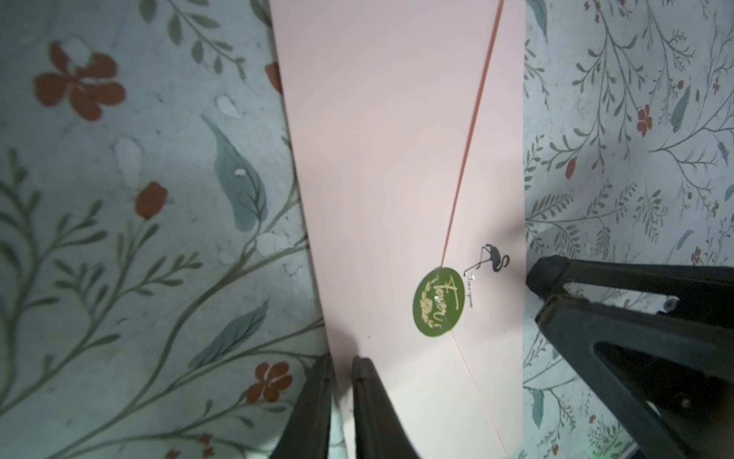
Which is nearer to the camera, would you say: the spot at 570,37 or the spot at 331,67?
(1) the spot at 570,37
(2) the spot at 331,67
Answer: 2
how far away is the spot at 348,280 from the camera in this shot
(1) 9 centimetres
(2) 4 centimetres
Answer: 1
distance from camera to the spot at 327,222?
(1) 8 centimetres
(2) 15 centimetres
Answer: 1
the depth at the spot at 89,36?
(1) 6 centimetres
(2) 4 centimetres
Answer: 1
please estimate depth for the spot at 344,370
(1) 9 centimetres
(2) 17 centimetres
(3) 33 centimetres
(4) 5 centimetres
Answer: 1
